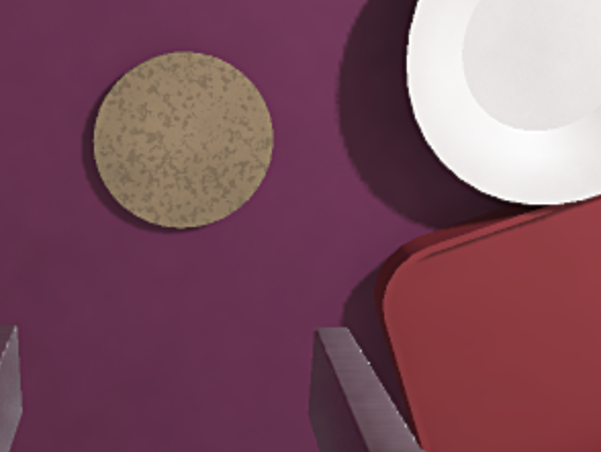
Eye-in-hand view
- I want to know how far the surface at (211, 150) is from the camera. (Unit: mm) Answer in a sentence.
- The camera is separated from the surface at (211, 150) by 312 millimeters.
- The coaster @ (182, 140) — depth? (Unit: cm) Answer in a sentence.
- The z-distance from the camera to the coaster @ (182, 140) is 30.7 centimeters.
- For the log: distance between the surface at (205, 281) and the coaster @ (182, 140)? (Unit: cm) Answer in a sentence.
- The real-world distance between the surface at (205, 281) and the coaster @ (182, 140) is approximately 8.0 centimeters.
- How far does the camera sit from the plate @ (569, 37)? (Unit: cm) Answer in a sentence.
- The plate @ (569, 37) lies at roughly 33.7 centimeters from the camera.
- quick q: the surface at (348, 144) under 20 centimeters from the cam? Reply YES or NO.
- NO
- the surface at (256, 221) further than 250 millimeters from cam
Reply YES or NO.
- YES
